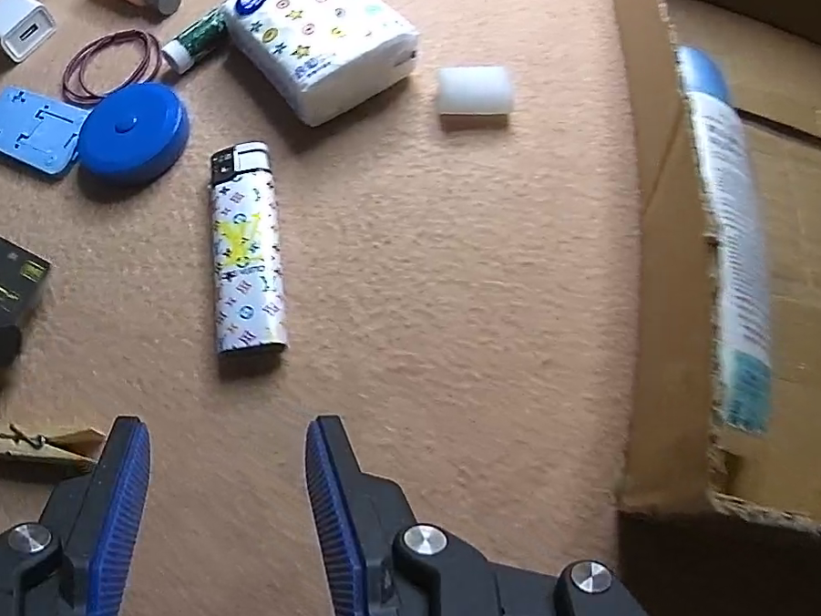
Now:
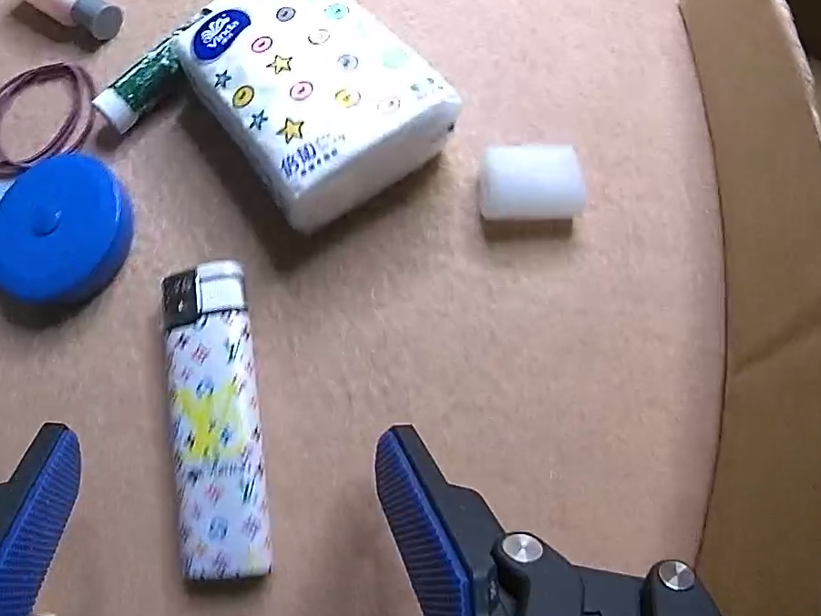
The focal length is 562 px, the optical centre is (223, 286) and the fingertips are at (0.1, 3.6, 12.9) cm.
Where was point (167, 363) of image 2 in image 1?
[212, 207]
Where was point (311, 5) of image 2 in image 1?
out of view
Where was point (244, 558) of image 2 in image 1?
[265, 333]
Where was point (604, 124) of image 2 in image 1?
[536, 59]
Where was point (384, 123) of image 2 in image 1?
[363, 45]
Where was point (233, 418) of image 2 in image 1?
[259, 236]
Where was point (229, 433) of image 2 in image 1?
[256, 245]
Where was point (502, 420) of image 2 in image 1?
[458, 244]
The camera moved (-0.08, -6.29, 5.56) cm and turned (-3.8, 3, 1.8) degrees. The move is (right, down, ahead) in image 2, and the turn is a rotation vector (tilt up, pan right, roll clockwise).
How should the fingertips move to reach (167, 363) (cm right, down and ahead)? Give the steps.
Same point in image 1: (212, 207)
Lens distortion: small
Corrected for the turn = (212, 207) rotated by (3.8, -3, -1.8) degrees = (179, 169)
Disparity in y = 169 - 363 = -194 px
Pixels from centre = 169 - 286 = -117 px
Depth = (focal length * move down - pixels from centre * move ahead) / disparity = (562 * (-6.29) - (-117) * 5.56) / (-194) = (-3534.98 - (-650.52)) / (-194) = -2884.46 / (-194) = 14.9 cm
Right of the camera = (x - centre x) * depth / focal length = (167 - 223) * 14.9 / 562 = -1.5 cm
Down from the camera = (y - centre y) * depth / focal length = (363 - 286) * 14.9 / 562 = 2.0 cm
Offset = (right, down, depth) - fingertips = (-1.5, 2.0, 14.9) - (0.1, 3.6, 12.9) = (-1.6, -1.6, 2.0) cm
Between the fingers? no
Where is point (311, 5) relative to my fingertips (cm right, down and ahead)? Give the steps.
Same point in image 1: out of view, so can't triangulate
Depth ~ 15.0 cm
Right of the camera ~ 2.6 cm
Down from the camera ~ -8.3 cm
Offset = (right, down, depth) - fingertips = (2.6, -8.3, 15.0) - (0.1, 3.6, 12.9) = (2.5, -11.9, 2.1) cm
Between the fingers? no
